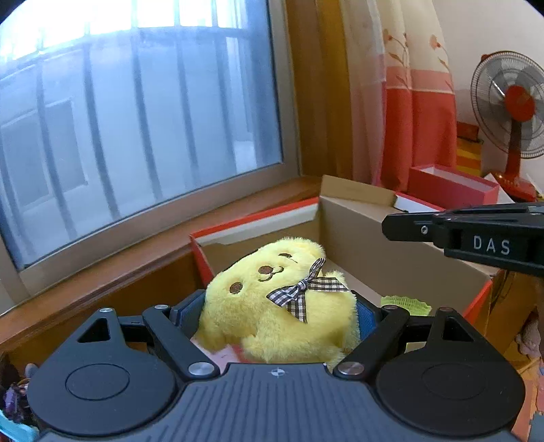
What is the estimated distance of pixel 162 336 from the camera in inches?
2.89

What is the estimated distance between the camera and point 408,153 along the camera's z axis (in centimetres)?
71.4

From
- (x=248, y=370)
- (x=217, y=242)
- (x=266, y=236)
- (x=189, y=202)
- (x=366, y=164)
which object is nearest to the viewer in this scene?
(x=248, y=370)

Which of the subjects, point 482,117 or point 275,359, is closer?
point 275,359

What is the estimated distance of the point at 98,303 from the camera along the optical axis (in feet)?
0.94

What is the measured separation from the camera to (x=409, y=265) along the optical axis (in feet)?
1.04

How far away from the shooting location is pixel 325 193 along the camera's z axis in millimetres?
469

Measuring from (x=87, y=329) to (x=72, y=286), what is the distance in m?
0.35

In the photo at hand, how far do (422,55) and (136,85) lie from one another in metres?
0.79

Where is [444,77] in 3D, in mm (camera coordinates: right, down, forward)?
(533, -502, 574)

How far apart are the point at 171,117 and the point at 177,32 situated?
196mm

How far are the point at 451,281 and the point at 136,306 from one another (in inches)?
17.16

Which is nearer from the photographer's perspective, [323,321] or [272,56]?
[323,321]

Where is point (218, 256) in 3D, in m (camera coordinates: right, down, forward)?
(-0.095, 0.038, 0.395)

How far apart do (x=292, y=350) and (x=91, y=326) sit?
0.260ft

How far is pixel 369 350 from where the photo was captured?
0.07 metres

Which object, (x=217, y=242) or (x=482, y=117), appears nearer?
(x=217, y=242)

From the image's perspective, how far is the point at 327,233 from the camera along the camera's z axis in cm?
47.2

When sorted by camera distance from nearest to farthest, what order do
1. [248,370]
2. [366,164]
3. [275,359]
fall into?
1. [248,370]
2. [275,359]
3. [366,164]

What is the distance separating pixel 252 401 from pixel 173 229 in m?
0.45

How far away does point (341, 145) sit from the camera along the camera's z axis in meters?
0.62

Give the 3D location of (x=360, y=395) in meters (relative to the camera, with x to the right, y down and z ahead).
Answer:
(0.019, 0.038, 0.049)

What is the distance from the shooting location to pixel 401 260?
0.33 metres
